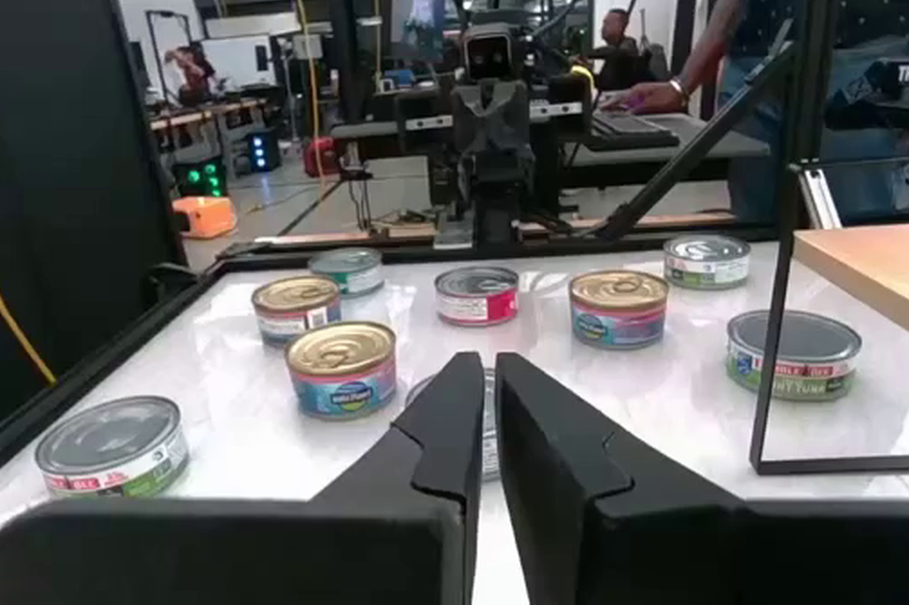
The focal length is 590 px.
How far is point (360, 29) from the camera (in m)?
1.16
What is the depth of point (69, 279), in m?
1.59
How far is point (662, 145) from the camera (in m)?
1.09
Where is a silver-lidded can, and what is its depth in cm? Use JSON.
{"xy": [112, 452], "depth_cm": 35.6}
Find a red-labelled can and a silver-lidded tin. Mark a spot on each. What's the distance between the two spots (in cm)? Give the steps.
Red-labelled can: pixel (474, 288), depth ≈ 57.1 cm
Silver-lidded tin: pixel (707, 259), depth ≈ 60.0 cm
Gap in the image plane ≈ 24.4 cm
Depth gap = 60.0 - 57.1 = 2.9 cm
Total distance = sqrt(gap in the image plane^2 + depth gap^2) = sqrt(24.4^2 + 2.9^2) = 24.6 cm
